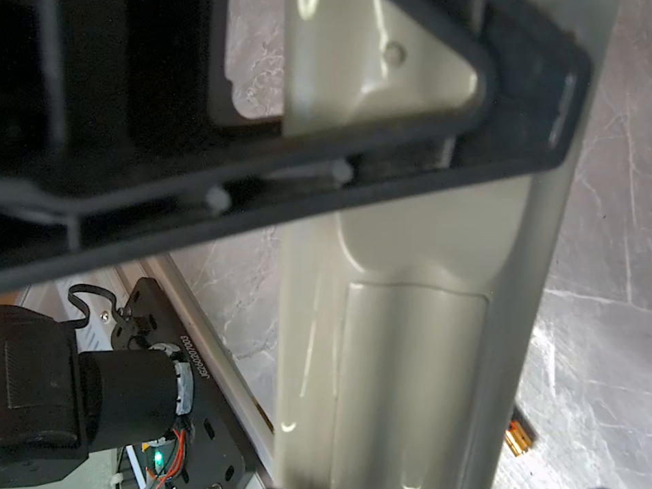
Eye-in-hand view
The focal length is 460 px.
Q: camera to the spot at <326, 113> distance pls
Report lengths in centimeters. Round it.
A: Around 7 cm.
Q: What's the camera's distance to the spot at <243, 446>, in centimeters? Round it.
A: Depth: 33 cm.
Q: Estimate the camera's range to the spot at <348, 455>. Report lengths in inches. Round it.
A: Roughly 3 in from the viewpoint.
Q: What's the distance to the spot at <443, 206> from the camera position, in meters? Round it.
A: Looks like 0.07 m.
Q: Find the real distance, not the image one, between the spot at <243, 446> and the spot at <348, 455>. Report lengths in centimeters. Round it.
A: Around 27 cm.
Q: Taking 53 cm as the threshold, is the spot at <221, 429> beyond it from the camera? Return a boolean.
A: false
